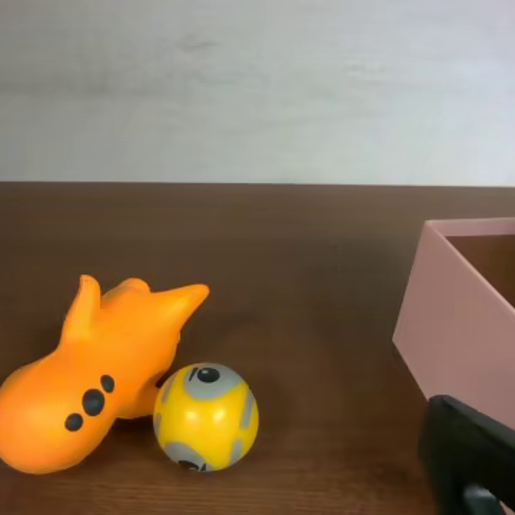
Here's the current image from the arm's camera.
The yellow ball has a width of 56 mm.
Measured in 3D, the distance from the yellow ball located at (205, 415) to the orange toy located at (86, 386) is 66 mm.
